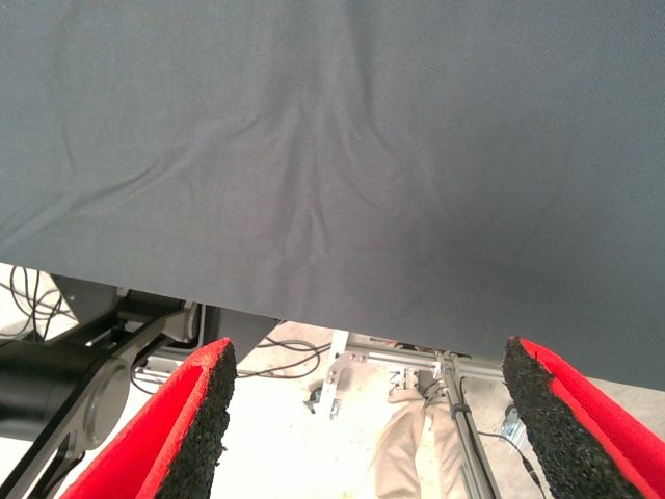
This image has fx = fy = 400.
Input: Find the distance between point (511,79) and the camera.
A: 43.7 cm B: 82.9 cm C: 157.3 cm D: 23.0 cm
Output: D
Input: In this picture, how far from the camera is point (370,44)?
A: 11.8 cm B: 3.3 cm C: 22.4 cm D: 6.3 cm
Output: C
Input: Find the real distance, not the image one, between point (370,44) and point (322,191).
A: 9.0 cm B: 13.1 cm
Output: A
